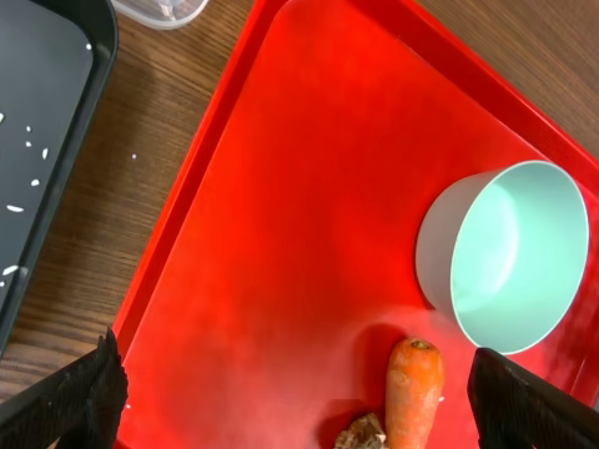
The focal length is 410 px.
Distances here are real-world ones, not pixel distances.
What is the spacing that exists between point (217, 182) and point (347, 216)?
8.0 cm

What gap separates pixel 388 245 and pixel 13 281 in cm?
20.0

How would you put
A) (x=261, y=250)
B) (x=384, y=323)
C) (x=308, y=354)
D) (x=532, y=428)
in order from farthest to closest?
1. (x=384, y=323)
2. (x=308, y=354)
3. (x=261, y=250)
4. (x=532, y=428)

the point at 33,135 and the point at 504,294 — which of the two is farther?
the point at 504,294

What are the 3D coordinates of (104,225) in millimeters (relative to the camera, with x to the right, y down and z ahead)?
(-92, 0, 190)

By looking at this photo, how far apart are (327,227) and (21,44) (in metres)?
0.17

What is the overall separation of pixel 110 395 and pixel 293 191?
15.2 cm

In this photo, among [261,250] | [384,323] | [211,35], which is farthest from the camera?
[384,323]

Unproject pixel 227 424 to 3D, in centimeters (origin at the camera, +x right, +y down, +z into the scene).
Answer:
(-4.1, 11.5, 23.0)

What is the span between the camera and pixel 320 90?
0.22 meters

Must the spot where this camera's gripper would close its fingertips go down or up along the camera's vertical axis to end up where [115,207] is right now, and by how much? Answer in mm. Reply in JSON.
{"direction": "up", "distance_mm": 42}

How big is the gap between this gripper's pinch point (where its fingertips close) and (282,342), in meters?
0.15

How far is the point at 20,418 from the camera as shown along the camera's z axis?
0.06m

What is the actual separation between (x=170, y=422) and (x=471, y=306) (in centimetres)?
21.3

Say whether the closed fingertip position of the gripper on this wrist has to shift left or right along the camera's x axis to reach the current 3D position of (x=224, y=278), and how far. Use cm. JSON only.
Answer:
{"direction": "left", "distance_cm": 3.9}

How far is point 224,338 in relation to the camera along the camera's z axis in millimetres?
221

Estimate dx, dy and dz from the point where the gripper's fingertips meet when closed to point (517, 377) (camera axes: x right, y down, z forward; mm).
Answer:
(43, -5, -19)

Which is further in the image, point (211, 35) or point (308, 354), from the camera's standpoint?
point (308, 354)

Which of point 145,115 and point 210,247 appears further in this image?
point 210,247

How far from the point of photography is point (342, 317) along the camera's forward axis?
0.823 ft

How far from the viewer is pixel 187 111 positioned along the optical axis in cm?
19.8

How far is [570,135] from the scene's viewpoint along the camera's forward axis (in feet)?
1.03

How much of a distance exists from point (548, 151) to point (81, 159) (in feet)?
1.00

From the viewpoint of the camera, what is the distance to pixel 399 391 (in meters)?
0.25

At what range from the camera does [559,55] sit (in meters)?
0.30

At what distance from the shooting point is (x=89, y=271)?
0.623ft

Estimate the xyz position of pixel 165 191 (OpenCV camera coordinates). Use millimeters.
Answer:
(-66, -16, 199)
